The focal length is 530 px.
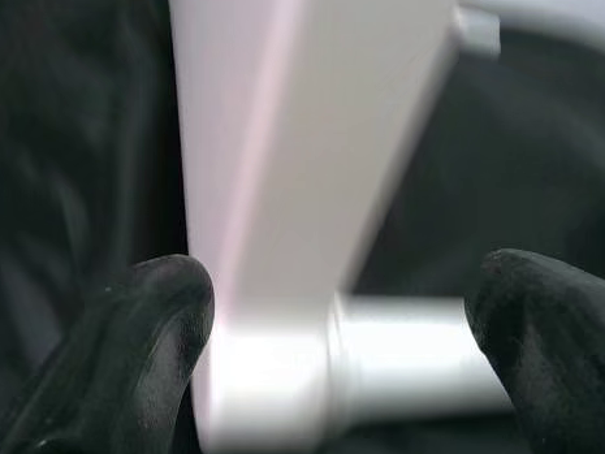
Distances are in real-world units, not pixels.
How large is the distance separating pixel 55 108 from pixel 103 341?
313 mm

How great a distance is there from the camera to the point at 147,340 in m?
0.068

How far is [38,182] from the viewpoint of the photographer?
0.267 meters

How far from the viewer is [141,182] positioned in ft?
0.932

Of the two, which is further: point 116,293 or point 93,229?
point 93,229

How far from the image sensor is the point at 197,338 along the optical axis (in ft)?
0.295

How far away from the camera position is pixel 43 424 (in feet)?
0.183

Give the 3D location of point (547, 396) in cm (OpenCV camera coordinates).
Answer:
(3.5, 2.4, 7.4)

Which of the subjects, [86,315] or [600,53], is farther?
[600,53]

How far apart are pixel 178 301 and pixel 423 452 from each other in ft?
0.436

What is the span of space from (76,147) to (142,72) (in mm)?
126

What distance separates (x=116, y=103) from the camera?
35.5 centimetres

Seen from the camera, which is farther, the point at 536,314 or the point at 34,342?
the point at 34,342

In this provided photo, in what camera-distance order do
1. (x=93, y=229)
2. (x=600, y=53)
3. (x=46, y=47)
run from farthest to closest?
1. (x=600, y=53)
2. (x=46, y=47)
3. (x=93, y=229)

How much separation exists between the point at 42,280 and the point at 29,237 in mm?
30

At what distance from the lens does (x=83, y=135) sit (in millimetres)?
313

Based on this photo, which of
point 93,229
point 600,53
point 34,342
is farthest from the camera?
point 600,53

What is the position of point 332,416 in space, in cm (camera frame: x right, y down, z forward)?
(1.0, 6.4, 17.6)

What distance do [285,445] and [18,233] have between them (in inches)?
5.98

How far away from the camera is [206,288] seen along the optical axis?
0.094 meters

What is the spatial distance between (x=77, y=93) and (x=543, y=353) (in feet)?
1.165

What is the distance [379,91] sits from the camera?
0.385 feet

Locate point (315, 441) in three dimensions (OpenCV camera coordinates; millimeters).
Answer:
(4, 72, 174)
